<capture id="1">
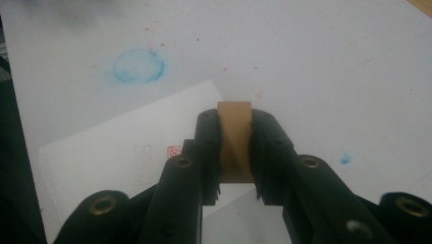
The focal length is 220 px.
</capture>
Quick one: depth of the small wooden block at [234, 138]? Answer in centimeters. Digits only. 9.6
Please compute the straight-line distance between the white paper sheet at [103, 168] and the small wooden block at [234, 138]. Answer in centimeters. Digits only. 12.1
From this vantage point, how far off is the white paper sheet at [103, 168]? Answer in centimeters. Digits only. 16.8
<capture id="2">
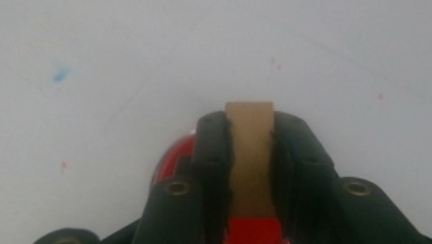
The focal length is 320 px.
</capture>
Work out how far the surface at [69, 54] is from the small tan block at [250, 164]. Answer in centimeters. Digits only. 16.3
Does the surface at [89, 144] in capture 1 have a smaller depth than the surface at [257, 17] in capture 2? Yep.
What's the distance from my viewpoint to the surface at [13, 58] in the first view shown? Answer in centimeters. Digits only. 20.6
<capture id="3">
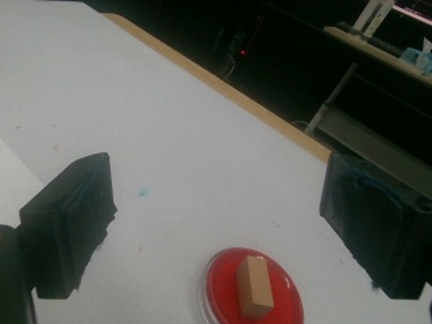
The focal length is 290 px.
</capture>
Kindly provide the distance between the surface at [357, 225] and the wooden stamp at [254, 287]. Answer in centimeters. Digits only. 12.5
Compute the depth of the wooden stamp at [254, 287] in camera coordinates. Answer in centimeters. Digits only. 19.3
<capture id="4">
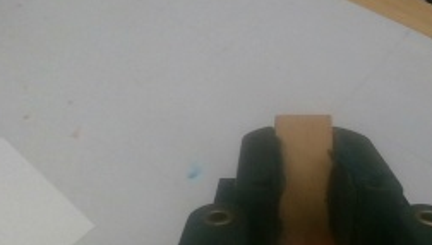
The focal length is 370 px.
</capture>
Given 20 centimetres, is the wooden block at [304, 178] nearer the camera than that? Yep.
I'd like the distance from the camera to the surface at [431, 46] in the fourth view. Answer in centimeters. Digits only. 34.2
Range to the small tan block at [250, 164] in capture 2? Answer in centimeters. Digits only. 9.4
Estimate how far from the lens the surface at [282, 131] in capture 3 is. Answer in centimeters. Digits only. 51.1
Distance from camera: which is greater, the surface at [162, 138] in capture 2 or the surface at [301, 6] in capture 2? surface at [301, 6] in capture 2
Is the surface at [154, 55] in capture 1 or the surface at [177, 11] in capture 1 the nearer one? surface at [154, 55] in capture 1
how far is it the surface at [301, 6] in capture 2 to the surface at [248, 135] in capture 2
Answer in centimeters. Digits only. 18.0
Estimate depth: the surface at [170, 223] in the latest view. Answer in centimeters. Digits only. 23.7
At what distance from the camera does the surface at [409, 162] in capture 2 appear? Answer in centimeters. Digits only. 18.9
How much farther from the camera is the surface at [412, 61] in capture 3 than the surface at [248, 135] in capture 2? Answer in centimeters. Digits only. 102.5
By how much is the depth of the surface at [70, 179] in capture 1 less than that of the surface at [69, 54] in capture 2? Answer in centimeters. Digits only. 4.4
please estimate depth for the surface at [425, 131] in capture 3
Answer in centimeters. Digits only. 140.6
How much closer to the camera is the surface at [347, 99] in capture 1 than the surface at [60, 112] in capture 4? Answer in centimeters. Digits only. 8.2
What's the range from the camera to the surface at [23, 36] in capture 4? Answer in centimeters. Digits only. 36.9
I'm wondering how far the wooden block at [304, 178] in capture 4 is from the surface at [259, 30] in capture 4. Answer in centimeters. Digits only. 29.5
